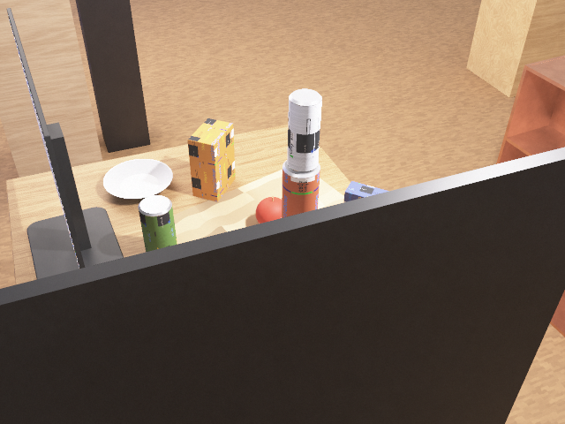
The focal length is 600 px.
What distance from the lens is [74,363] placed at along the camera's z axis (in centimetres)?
57.9

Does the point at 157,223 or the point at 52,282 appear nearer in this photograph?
the point at 52,282

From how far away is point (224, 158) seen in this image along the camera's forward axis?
136.5 cm

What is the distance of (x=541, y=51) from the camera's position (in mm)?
3175

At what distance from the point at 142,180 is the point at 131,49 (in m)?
1.312

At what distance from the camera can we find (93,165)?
149.6 centimetres

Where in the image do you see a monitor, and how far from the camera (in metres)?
(54, 230), 1.288 metres

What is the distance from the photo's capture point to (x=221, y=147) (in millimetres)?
1331

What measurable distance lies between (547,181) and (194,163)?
32.25 inches

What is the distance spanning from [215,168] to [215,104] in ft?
6.329

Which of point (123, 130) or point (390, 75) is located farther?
point (390, 75)

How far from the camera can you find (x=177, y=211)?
53.53 inches

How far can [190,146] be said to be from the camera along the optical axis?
131.5 cm

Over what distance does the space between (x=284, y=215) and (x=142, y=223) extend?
0.978ft

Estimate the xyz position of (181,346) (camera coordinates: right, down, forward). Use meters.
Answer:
(-0.105, 0.140, 0.625)

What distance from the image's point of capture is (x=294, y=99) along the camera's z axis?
945mm

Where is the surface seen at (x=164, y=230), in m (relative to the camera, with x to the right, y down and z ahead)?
(-0.233, 0.036, 1.189)

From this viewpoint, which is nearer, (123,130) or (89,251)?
(89,251)
